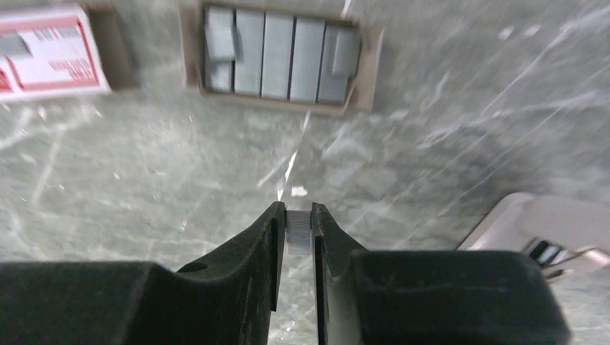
**Question:** In the actual world, point column 409, row 156 is how far from point column 178, row 154? Reply in plain English.
**Answer:** Looks like 12.4 cm.

**Question:** Is point column 540, row 26 farther from the camera than point column 455, row 215, or is it the other way around? Reply in plain English.
**Answer:** It would be point column 455, row 215.

**Question:** Roughly how much farther back than point column 62, row 16 is point column 178, row 154? Reply in plain English.
**Answer:** By about 3.9 cm.

**Question:** If you measured from the camera, would point column 257, row 290 or point column 409, row 156 be closer? Reply in plain English.
**Answer:** Point column 257, row 290 is nearer the lens.

